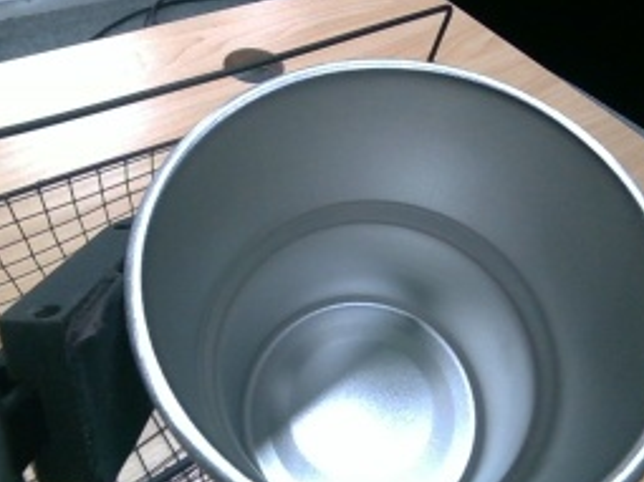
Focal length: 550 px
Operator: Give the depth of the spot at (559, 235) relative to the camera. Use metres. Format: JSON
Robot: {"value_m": 0.095}
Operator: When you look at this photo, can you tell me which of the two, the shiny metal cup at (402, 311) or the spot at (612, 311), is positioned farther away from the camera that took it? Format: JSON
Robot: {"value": "shiny metal cup at (402, 311)"}
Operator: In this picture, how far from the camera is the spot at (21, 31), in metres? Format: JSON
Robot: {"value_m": 1.509}
